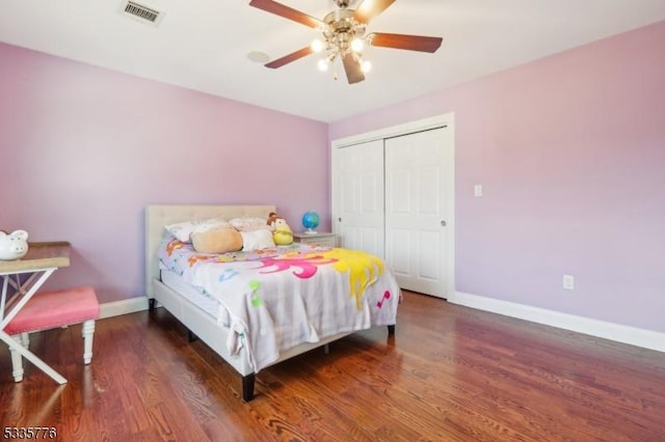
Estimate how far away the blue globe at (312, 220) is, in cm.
450.4
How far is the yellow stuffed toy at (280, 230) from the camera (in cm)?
339.3
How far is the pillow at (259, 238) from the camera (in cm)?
310.9
